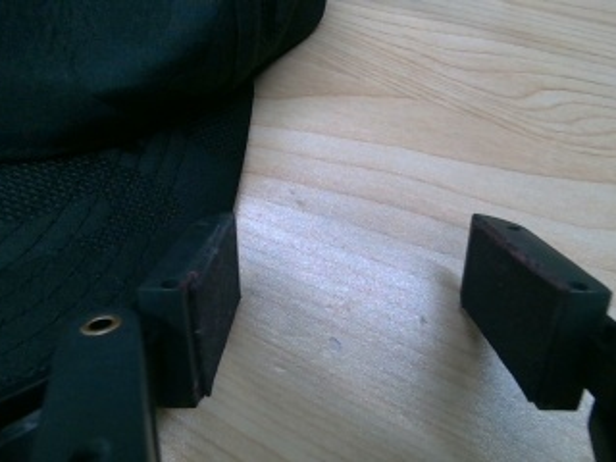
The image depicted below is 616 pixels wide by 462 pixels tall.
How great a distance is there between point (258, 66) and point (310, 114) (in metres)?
0.026

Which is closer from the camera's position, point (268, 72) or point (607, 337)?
point (607, 337)

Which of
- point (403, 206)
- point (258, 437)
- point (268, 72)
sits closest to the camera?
point (258, 437)

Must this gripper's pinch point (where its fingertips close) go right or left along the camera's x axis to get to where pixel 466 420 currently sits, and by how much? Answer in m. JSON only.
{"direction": "right", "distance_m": 0.027}

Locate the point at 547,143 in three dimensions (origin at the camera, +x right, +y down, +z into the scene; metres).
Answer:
(0.081, -0.029, 0.138)

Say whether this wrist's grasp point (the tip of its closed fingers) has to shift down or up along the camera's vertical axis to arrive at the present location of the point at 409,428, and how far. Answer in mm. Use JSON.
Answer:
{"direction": "down", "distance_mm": 41}

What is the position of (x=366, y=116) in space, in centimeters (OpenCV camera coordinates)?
(2.0, -4.0, 14.5)

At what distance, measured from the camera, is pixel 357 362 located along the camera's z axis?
0.107m

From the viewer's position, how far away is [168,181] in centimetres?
10.7

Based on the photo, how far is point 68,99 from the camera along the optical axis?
11.1 centimetres

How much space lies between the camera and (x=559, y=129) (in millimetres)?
141

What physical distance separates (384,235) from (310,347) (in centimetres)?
3.9

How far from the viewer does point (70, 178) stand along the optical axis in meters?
0.117

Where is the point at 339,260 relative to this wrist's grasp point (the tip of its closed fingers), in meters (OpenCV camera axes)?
(-0.002, 0.002, 0.008)

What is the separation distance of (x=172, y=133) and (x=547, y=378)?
115 millimetres

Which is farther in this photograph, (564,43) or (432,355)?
(564,43)

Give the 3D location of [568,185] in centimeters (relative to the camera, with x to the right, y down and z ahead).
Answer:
(8.3, -1.4, 13.0)

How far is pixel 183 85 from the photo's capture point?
0.392ft

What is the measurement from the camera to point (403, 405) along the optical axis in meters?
0.102

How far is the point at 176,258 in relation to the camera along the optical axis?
7.6 centimetres

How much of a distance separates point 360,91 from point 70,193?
0.326 feet

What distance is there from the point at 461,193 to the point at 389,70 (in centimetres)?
5.7

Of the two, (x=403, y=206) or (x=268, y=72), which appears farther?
(x=268, y=72)

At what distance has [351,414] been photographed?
10.1 centimetres

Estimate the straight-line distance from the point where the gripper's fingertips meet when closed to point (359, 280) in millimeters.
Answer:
10

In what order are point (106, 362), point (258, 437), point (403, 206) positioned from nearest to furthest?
point (106, 362) < point (258, 437) < point (403, 206)
